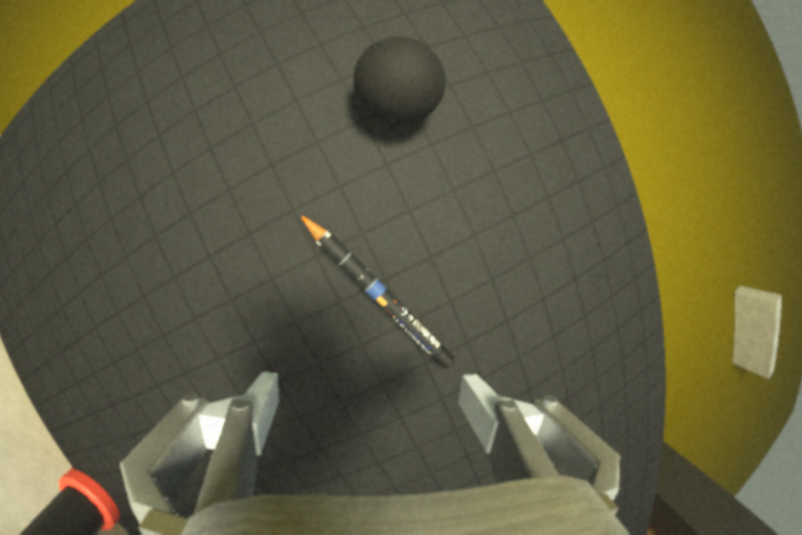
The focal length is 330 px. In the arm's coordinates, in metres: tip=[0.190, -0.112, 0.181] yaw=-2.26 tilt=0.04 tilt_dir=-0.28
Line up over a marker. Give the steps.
Marker: at (379, 293)
Where the gripper would land: (361, 307)
Error right in the picture: about 0.010 m
Error up in the picture: about 0.012 m
Picture right, in the arm's axes = (cos(yaw), sin(yaw)) = (cos(-2.26), sin(-2.26)) = (-0.636, -0.772)
Picture up, in the arm's axes = (-sin(yaw), cos(yaw)) = (0.772, -0.636)
Move = error right * picture right + error up * picture up = 0.010 * (-0.636, -0.772) + 0.012 * (0.772, -0.636) = (0.003, -0.015) m
Goal = tip + move = (0.190, -0.112) + (0.003, -0.015) = (0.193, -0.127) m
Length of the move = sqrt(0.003^2 + (-0.015)^2) = 0.015 m
Lined up before the move (within 0.02 m)? 0.015 < 0.02, so yes
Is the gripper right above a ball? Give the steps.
Ball: at (400, 80)
Where the gripper would land: (361, 307)
Error right in the picture: about 0.015 m
Error up in the picture: about 0.134 m
Picture right, in the arm's axes = (cos(yaw), sin(yaw)) = (cos(-2.26), sin(-2.26)) = (-0.636, -0.772)
Picture up, in the arm's axes = (-sin(yaw), cos(yaw)) = (0.772, -0.636)
Move = error right * picture right + error up * picture up = 0.015 * (-0.636, -0.772) + 0.134 * (0.772, -0.636) = (0.094, -0.097) m
Goal = tip + move = (0.190, -0.112) + (0.094, -0.097) = (0.284, -0.209) m
Length of the move = sqrt(0.094^2 + (-0.097)^2) = 0.135 m
Lined up (within 0.02 m)? 0.135 >= 0.02, so no
